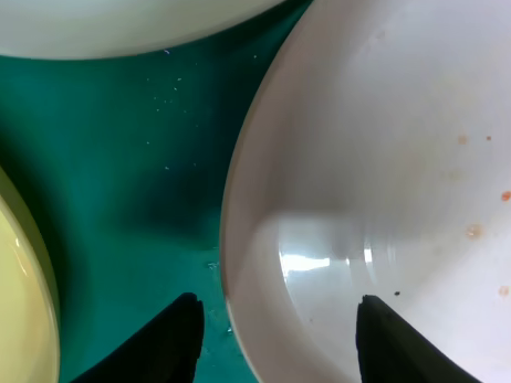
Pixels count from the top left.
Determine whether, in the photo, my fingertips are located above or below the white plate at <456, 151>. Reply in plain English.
In the photo, the fingertips are below the white plate at <456, 151>.
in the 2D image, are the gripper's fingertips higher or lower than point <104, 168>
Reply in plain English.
In the 2D image, the gripper's fingertips appear lower than point <104, 168>.
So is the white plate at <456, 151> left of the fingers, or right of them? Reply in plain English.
Aligning the TCP with the white plate at <456, 151> requires a shift to the right.
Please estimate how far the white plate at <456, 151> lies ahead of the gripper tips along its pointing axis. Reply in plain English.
The remaining forward travel before the fingers are even with the white plate at <456, 151> is 1 in.
